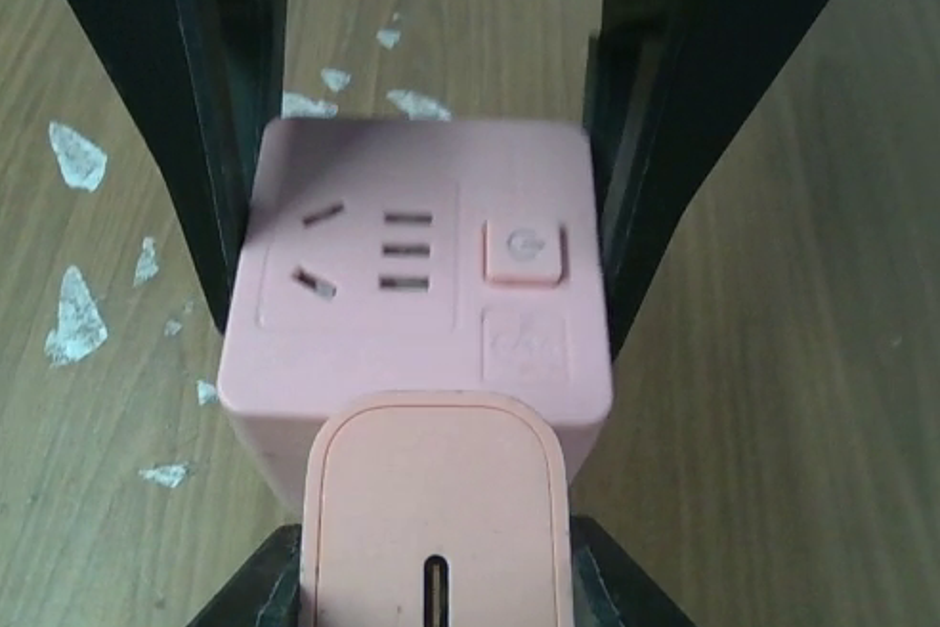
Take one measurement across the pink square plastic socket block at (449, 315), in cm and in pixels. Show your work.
True span ≈ 5.7 cm
Edges: (230, 315), (604, 315)
Span in pixels = 604 - 230 = 374 px
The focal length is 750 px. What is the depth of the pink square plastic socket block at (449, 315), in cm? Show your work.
Depth = focal length * true span / span in pixels = 750 * 5.7 / 374 = 11.4 cm
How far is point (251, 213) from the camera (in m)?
0.125
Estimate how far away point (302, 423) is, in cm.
10.9
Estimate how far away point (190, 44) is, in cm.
9.9
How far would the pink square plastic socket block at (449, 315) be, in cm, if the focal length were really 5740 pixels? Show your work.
Depth = focal length * true span / span in pixels = 5740 * 5.7 / 374 = 87.5 cm
